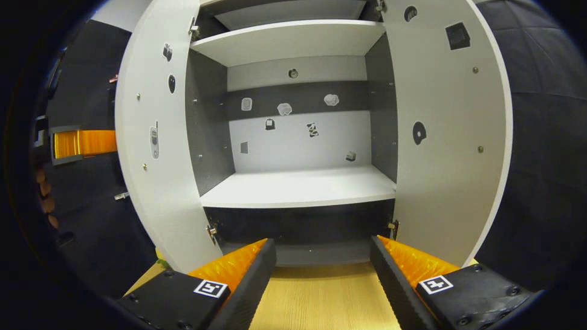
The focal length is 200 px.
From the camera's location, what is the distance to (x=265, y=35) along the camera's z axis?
38.0 centimetres

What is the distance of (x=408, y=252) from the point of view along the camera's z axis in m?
0.100

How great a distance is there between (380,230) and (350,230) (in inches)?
4.03

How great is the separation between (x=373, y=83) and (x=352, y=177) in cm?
33.3

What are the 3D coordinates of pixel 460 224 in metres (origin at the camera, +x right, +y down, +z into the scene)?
(0.207, 0.093, 0.166)

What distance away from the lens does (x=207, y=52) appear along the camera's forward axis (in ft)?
1.436

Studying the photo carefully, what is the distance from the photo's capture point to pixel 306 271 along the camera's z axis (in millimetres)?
522

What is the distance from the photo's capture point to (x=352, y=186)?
46.1 centimetres

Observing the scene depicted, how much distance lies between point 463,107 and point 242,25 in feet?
2.397

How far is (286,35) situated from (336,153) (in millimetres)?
446

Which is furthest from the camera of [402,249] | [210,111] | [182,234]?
[210,111]

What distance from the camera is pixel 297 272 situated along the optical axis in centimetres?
52.1

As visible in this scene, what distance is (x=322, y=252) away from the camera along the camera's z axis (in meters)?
0.494

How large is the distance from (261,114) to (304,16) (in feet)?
1.424

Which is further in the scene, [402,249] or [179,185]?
[179,185]

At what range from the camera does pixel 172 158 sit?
1.184 feet

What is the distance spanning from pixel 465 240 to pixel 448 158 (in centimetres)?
13.0

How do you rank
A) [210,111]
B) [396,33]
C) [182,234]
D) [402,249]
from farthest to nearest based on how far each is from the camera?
[210,111], [182,234], [396,33], [402,249]

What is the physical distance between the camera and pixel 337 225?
61.4cm

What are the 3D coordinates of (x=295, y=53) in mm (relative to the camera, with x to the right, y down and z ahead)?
(-7, -402, 523)

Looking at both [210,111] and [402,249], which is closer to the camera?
[402,249]

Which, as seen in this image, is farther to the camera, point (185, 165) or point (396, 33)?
point (185, 165)

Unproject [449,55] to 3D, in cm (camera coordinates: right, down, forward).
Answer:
(18.6, -15.2, 14.0)
